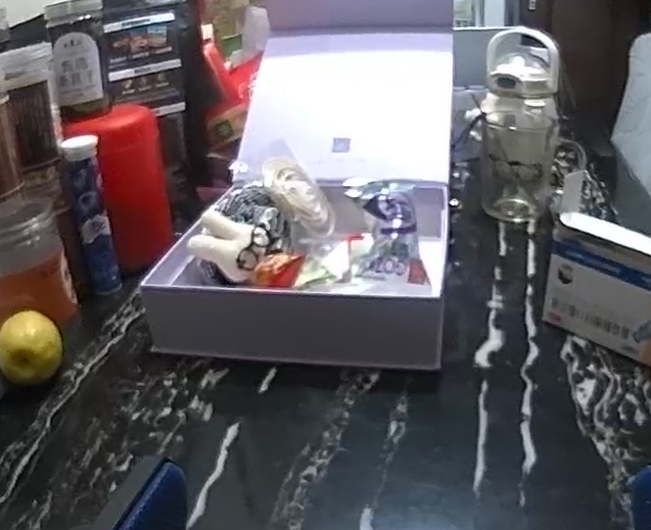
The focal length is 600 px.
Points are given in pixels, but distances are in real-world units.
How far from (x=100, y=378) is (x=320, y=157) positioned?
316 mm

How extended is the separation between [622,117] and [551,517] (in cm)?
90.7

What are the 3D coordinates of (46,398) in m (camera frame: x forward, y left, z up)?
(0.412, 0.212, -0.096)

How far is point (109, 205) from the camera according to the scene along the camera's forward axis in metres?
0.544

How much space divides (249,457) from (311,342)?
0.337 feet

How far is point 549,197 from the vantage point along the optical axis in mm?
641

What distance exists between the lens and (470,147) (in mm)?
840

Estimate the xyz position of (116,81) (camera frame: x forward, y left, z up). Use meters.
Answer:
(0.608, 0.231, 0.197)

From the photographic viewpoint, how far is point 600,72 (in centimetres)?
362.4

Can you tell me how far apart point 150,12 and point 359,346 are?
17.38 inches

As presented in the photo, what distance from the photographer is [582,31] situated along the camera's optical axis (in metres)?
3.550

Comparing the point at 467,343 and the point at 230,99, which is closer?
the point at 467,343

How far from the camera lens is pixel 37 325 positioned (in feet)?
1.366

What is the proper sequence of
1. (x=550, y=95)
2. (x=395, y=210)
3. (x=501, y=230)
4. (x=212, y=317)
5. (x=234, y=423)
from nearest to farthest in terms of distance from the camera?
(x=234, y=423)
(x=212, y=317)
(x=395, y=210)
(x=501, y=230)
(x=550, y=95)

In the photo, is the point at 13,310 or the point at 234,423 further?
the point at 13,310

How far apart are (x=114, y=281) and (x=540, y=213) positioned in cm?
45.7

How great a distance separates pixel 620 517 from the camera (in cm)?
27.8

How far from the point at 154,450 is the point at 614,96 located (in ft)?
13.411

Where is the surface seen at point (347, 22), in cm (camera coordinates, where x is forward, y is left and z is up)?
(68.3, -1.9, 29.1)

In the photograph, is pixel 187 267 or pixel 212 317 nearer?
pixel 212 317

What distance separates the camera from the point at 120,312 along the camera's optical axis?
520 mm

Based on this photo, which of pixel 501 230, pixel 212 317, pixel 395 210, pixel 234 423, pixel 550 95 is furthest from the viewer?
pixel 550 95

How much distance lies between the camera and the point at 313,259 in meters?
0.554
